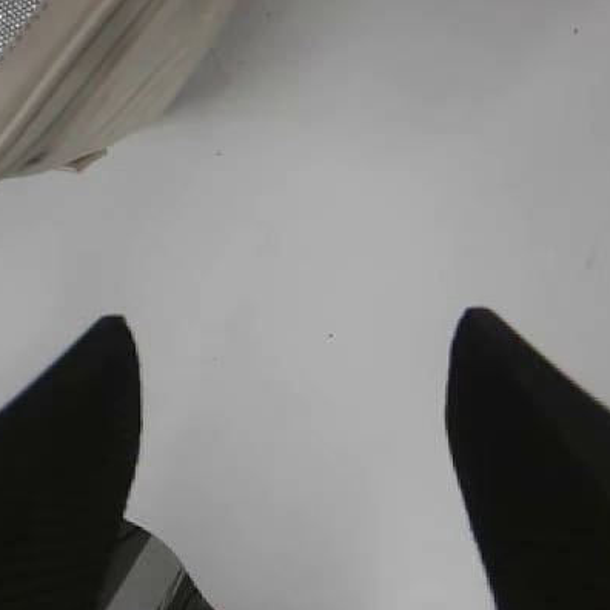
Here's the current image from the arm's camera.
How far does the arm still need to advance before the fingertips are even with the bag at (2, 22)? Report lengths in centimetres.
8.9
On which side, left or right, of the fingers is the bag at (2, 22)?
left
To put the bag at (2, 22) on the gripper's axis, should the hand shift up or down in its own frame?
up
